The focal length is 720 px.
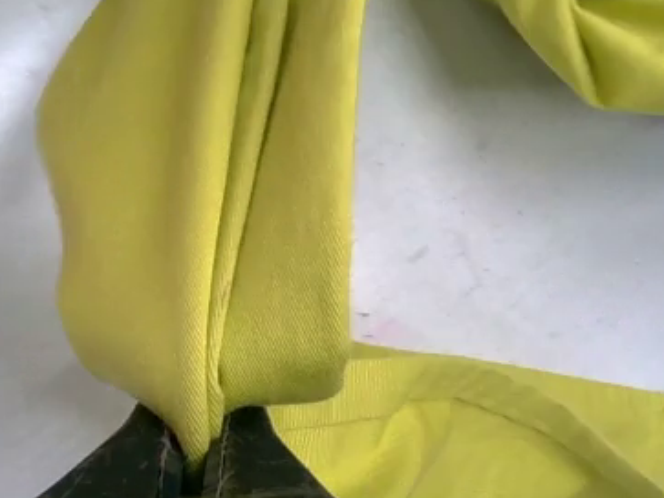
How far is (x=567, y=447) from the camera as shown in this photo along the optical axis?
34.6 cm

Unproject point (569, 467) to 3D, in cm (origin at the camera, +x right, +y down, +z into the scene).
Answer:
(11.1, 10.3, 34.6)

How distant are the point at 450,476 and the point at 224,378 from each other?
0.232 meters

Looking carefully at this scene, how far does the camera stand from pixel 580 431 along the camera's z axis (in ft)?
1.123

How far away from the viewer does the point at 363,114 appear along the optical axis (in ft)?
1.008

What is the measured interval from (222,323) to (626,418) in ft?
1.019

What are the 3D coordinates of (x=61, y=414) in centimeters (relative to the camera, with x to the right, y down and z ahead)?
(-9.7, 5.9, 24.4)

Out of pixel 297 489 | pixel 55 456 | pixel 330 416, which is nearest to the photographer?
pixel 297 489

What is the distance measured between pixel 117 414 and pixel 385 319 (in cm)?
12.2

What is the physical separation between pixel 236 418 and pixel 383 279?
20.8 centimetres

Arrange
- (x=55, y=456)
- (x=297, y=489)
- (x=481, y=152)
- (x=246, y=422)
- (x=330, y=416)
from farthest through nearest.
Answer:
(x=481, y=152)
(x=330, y=416)
(x=55, y=456)
(x=246, y=422)
(x=297, y=489)

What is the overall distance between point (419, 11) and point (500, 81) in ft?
0.172

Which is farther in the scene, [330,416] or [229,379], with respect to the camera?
[330,416]

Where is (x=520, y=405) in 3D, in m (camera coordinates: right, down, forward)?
(0.086, 0.072, 0.339)

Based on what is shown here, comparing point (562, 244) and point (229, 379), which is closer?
point (229, 379)

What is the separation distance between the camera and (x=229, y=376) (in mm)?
120

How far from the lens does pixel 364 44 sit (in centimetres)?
30.7

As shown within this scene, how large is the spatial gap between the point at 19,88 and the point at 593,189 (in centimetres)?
27.6

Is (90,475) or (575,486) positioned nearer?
(90,475)

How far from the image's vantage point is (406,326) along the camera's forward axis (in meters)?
0.322

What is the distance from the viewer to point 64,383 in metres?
0.245

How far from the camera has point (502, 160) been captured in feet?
1.141

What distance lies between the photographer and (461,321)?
339mm
